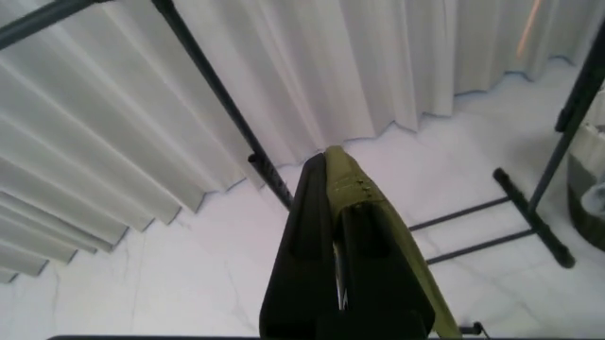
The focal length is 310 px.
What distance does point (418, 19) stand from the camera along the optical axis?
44.90 inches

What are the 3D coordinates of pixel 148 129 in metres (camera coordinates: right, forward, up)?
(-0.645, 1.291, 0.171)

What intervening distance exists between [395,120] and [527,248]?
0.780m

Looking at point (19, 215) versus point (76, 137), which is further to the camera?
point (19, 215)

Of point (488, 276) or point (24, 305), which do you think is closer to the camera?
point (488, 276)

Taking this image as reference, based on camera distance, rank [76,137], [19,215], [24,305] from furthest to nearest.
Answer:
[24,305] → [19,215] → [76,137]

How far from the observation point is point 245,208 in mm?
1559

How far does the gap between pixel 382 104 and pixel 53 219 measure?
1685 mm

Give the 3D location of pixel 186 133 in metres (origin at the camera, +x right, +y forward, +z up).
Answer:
(-0.500, 1.338, 0.160)

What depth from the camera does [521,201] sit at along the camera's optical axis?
111.7cm

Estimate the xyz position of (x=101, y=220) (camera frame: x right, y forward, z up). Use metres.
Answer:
(-1.055, 1.605, -0.267)

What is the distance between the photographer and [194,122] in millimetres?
1299

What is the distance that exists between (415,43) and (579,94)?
0.645 metres

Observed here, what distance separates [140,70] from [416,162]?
3.875ft

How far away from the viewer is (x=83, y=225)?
1556 millimetres

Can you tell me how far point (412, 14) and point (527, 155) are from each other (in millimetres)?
736

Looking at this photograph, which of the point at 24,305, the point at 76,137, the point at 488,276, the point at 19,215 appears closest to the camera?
the point at 488,276

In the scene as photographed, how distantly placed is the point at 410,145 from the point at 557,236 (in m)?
0.647

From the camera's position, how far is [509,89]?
1.456 meters

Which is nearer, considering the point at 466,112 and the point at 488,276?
the point at 488,276

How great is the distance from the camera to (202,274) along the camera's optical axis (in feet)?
4.622

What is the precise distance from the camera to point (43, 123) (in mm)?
1126

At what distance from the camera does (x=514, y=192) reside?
114.6 centimetres
